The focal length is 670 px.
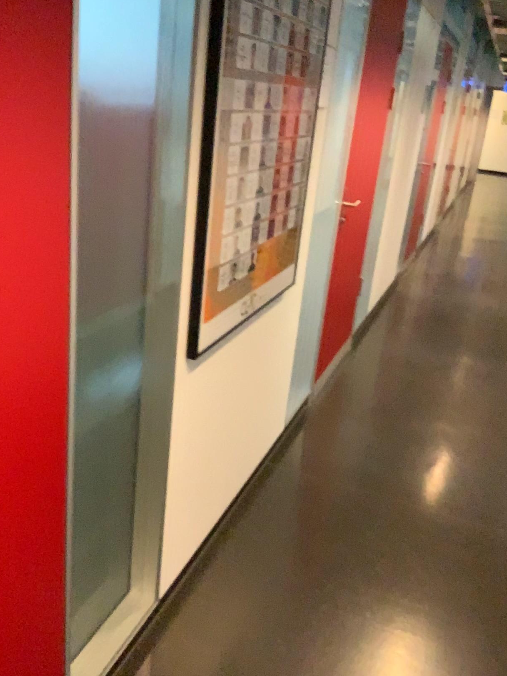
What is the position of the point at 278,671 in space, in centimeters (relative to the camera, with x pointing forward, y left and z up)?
(190, -7, -94)

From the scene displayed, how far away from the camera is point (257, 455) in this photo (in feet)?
9.24

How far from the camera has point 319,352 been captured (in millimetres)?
3719

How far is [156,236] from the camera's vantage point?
5.31ft

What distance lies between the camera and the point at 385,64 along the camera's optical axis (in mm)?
3682

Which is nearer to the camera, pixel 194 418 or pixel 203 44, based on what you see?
pixel 203 44

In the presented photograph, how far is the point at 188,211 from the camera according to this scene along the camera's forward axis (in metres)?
1.62

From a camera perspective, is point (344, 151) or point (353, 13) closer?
point (353, 13)

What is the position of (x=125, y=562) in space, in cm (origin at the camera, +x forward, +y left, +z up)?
(198, 38, -66)

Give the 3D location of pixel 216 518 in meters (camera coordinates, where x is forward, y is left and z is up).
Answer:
(2.46, 0.14, -0.66)

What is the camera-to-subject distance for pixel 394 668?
196 cm

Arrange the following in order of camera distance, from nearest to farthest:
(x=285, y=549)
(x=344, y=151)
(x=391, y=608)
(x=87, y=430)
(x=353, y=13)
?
(x=87, y=430) < (x=391, y=608) < (x=285, y=549) < (x=353, y=13) < (x=344, y=151)

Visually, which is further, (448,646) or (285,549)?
(285,549)

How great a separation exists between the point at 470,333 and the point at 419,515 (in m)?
2.54

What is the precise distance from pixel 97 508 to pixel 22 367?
0.80 m

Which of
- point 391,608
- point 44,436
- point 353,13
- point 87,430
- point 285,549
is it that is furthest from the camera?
point 353,13

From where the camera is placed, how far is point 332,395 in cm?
375

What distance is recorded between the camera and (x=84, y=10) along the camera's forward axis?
1.18m

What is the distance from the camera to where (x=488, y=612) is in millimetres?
2218

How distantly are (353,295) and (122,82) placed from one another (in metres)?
3.01

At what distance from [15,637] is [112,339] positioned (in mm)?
668

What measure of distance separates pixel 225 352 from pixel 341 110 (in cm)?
130

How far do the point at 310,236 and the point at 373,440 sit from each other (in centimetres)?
107
